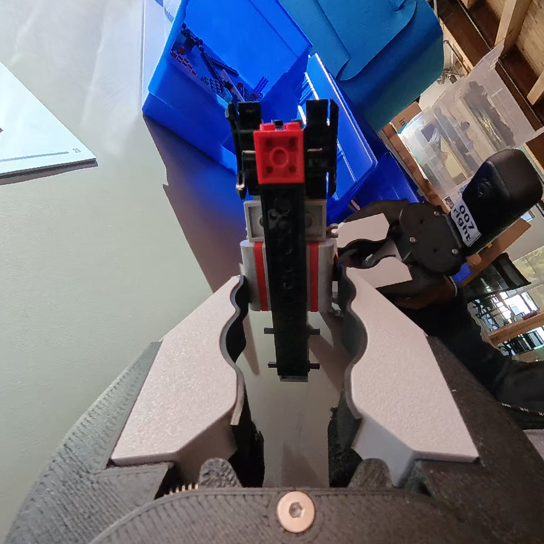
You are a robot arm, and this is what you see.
Tell me the distance between the camera and the spot at pixel (248, 137). Measure in millimetres. Number only.
115
Is the spot at pixel (382, 86) more in the foreground than the spot at pixel (233, 208)? Yes or no?
no
What is the depth value of the spot at pixel (372, 120)? Measure in millimetres. Number only.
675
closest to cam between the spot at pixel (173, 368) and the spot at pixel (193, 99)?
spot at pixel (173, 368)
